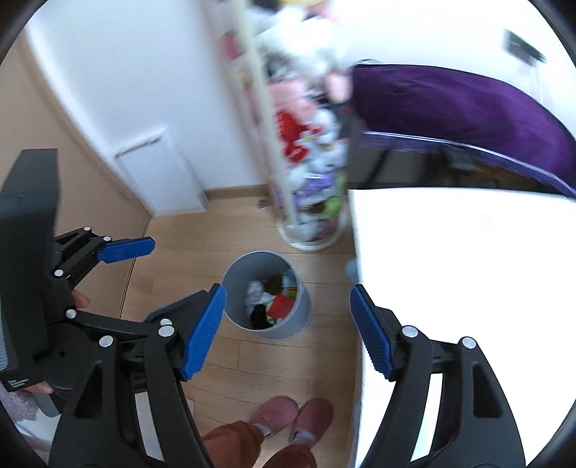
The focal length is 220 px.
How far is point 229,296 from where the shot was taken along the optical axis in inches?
25.12

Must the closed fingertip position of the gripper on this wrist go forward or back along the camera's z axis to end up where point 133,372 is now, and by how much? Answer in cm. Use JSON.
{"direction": "back", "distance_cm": 7.5}

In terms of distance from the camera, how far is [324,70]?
35.5 centimetres

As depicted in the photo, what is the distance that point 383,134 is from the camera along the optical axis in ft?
1.313

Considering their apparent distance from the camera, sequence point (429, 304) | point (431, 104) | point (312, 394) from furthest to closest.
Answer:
point (312, 394) > point (431, 104) > point (429, 304)

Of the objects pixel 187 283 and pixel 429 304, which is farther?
pixel 187 283

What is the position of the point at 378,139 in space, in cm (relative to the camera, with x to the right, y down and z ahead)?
(19.2, -19.4, 41.0)

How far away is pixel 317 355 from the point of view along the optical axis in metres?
0.690

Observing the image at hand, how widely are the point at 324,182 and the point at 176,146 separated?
2.162 ft

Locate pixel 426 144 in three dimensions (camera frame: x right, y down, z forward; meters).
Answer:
(0.303, -0.190, 0.387)

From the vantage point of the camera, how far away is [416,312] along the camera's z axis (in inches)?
10.59

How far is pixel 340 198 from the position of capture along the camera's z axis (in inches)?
28.74

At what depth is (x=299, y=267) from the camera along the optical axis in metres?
0.877

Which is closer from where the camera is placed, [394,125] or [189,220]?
[394,125]

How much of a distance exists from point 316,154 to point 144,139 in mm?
760

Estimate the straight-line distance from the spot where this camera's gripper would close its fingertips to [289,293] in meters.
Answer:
0.684

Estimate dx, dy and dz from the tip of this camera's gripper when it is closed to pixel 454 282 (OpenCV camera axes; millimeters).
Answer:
(267, 45, 146)

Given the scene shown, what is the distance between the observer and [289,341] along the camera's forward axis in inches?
28.90

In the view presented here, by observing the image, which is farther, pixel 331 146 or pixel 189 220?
pixel 189 220

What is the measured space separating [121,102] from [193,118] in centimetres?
35.4

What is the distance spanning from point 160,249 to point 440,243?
1196 mm

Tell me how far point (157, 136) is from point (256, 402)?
3.637 ft

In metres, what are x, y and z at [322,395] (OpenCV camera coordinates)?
(0.122, 0.569, 0.610)

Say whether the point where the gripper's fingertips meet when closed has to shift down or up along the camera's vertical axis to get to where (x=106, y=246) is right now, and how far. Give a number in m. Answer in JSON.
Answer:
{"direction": "up", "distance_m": 0.024}

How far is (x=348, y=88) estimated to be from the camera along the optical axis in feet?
1.356

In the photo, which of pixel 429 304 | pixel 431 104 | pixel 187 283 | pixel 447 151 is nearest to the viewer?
pixel 429 304

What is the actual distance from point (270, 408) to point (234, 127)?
40.80 inches
